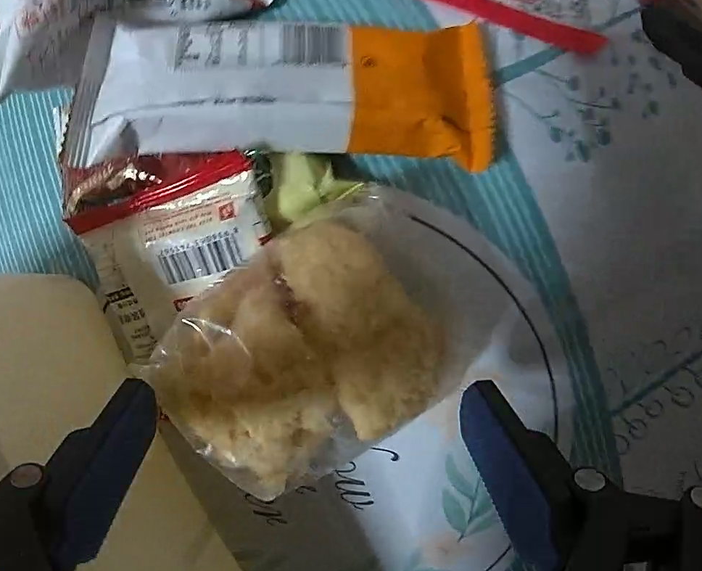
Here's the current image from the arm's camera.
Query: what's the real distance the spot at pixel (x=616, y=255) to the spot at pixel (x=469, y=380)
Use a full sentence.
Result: As the crow flies, the spot at pixel (x=616, y=255) to the spot at pixel (x=469, y=380) is 0.069 m.
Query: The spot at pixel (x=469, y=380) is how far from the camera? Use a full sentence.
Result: The spot at pixel (x=469, y=380) lies at roughly 0.148 m from the camera.
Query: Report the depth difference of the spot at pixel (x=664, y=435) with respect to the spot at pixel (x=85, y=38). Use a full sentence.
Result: Compared with the spot at pixel (x=85, y=38), the spot at pixel (x=664, y=435) is farther from the lens by 0.038 m.
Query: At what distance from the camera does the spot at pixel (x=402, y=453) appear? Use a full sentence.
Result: Measured from the camera, the spot at pixel (x=402, y=453) is 0.153 m away.
